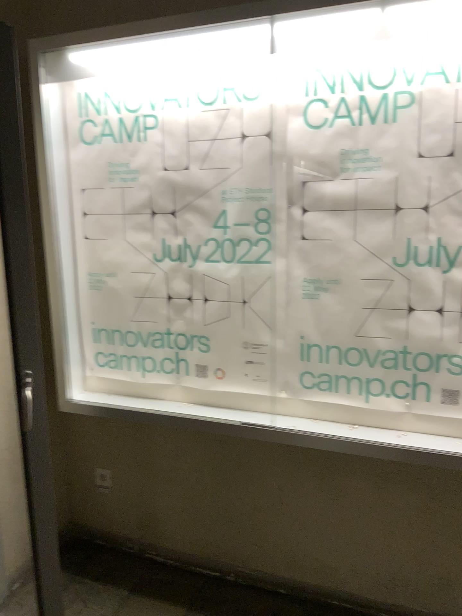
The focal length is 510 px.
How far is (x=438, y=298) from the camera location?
170 centimetres

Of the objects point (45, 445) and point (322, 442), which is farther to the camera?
point (322, 442)

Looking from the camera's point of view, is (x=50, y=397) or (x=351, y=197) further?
(x=50, y=397)

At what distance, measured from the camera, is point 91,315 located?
88.0 inches

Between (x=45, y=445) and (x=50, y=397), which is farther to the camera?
(x=50, y=397)

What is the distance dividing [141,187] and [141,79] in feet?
1.31

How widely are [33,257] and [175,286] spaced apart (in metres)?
0.61

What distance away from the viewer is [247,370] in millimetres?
2010

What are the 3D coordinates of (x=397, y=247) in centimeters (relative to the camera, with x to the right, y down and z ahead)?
(56, -18, 173)

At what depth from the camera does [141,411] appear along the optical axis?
6.95ft

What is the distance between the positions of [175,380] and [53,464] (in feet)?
2.72

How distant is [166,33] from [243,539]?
1991 mm

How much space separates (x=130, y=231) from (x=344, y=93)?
97cm

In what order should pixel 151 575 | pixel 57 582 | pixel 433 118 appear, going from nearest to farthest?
pixel 433 118, pixel 57 582, pixel 151 575

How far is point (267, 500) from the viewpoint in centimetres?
212

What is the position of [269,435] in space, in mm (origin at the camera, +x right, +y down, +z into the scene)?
(150, 508, 1945)

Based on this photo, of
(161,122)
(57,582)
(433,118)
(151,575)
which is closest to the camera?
(433,118)

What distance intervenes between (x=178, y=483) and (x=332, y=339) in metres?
0.98

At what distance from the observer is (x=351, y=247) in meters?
1.79

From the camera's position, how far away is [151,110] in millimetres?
1980

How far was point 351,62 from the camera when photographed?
1692 millimetres

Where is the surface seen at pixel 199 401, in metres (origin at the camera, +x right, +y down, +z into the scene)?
(-0.12, 0.41, 2.12)

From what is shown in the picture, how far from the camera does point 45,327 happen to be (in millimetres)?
1655
